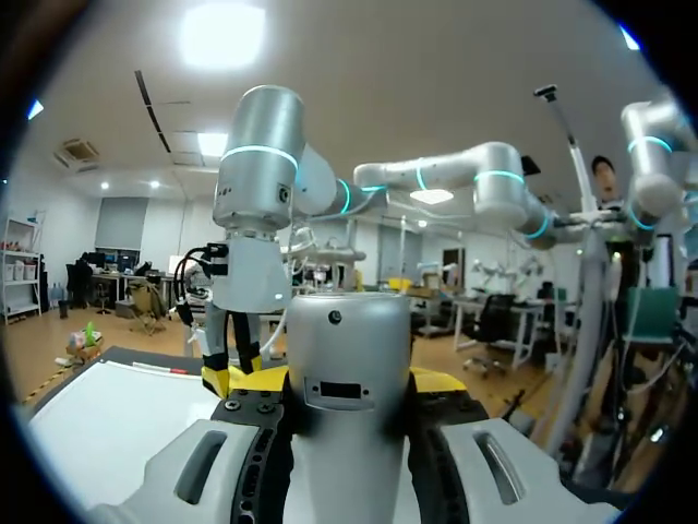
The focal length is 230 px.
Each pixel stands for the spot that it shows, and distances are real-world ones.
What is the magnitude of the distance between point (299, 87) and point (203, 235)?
11.826 feet

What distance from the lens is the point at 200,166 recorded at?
9.292ft

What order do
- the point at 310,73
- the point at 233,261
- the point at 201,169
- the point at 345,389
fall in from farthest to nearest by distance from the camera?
the point at 201,169
the point at 310,73
the point at 233,261
the point at 345,389

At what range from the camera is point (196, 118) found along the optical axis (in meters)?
1.700

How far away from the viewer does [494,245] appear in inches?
171.64

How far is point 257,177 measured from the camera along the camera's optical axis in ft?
0.701

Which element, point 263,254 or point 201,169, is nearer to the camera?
point 263,254

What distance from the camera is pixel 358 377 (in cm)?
7.1

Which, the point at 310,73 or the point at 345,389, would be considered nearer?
the point at 345,389

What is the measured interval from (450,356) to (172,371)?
3.092m

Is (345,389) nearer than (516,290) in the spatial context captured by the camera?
Yes

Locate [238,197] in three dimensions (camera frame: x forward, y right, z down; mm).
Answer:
(208, -120, -75)

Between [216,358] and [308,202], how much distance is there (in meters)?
0.253

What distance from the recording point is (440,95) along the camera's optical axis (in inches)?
60.29

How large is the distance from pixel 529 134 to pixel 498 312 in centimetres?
204.3

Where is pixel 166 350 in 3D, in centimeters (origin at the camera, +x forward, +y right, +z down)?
(189.9, -218.7, 93.7)

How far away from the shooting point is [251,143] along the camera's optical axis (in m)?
0.211

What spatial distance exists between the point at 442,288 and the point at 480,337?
198.4cm

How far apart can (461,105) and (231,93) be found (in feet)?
7.149

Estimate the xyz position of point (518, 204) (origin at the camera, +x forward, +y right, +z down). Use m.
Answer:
(0.397, 0.357, -0.143)

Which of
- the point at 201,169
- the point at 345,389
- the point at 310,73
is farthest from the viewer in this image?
the point at 201,169

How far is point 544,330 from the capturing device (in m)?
2.695

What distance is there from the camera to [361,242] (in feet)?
15.828
